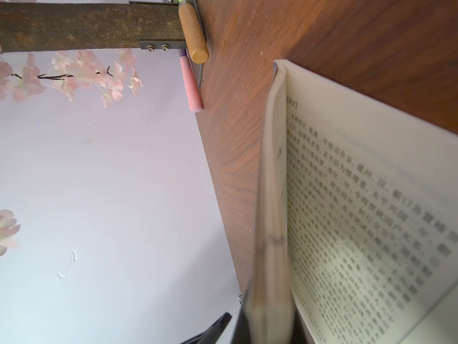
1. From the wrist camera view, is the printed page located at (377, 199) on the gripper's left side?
Nope
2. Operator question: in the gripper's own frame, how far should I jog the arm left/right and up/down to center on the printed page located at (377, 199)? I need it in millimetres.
51 to the right / 31 up
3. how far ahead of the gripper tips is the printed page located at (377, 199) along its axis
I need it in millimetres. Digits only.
15
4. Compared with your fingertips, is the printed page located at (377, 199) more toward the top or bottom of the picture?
Top
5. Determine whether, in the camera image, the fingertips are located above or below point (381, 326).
Above
